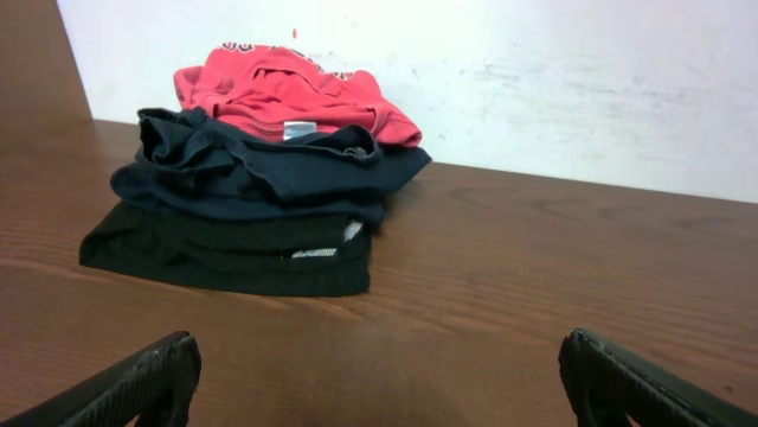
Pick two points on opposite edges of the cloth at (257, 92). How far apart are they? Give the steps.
Real size: about 22.3 cm
Edges: (176, 85), (392, 104)
Apparent size = sqrt((392 - 176)^2 + (104 - 85)^2) = 217 px
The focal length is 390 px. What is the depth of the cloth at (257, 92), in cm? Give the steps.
Distance = focal length * real size / apparent size = 390 * 22.3 / 217 = 40.1 cm
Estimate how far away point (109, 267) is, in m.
0.341
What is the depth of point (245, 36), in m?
0.553
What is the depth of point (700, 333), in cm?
34.5
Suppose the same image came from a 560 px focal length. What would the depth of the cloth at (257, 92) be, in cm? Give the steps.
Distance = focal length * real size / apparent size = 560 * 22.3 / 217 = 57.5 cm
